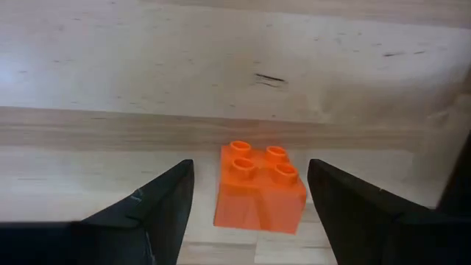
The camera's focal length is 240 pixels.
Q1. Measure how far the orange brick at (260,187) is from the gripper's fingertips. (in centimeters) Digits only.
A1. 2.7

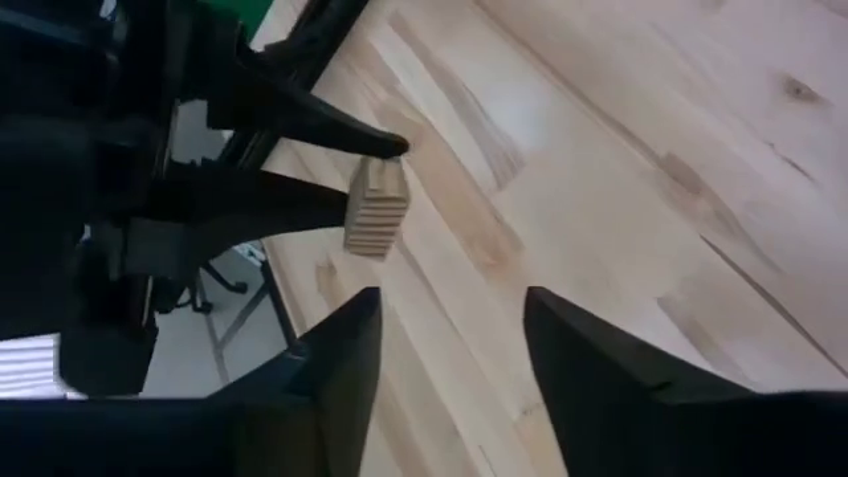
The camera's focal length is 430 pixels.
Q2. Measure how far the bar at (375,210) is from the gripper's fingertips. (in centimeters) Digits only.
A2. 6.7

